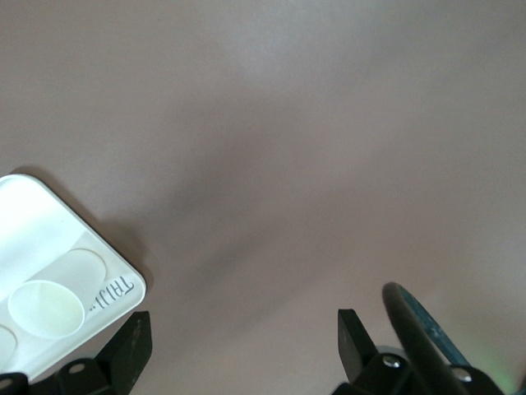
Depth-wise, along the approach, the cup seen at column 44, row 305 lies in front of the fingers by 19.4 centimeters.
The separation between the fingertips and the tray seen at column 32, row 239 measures 35.9 centimeters.
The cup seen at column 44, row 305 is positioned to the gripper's left.
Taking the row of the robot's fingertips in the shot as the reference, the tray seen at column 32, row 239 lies above it.
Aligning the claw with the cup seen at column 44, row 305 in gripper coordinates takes 24.2 centimeters left and 8.6 centimeters down.
